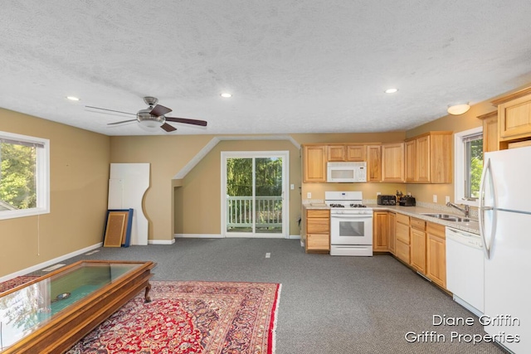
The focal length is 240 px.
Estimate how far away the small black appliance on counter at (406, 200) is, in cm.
478.5
